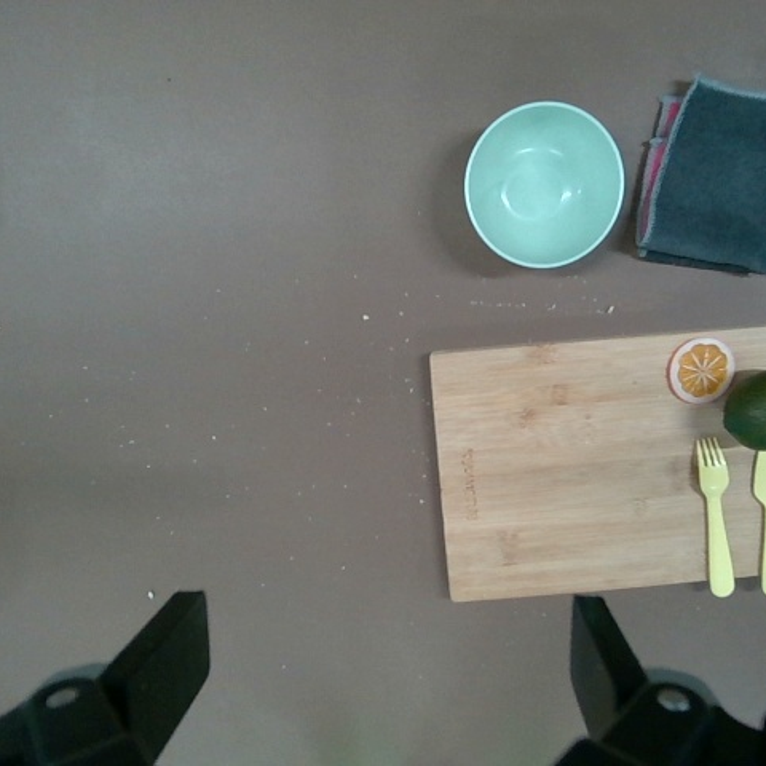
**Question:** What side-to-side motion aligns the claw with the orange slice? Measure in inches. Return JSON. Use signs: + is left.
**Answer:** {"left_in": -9.5}

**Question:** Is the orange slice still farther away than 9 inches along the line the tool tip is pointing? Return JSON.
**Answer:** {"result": true}

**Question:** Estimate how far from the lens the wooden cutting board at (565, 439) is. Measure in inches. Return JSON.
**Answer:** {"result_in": 21.6}

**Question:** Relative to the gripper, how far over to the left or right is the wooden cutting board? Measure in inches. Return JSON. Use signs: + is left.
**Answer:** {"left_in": -5.1}

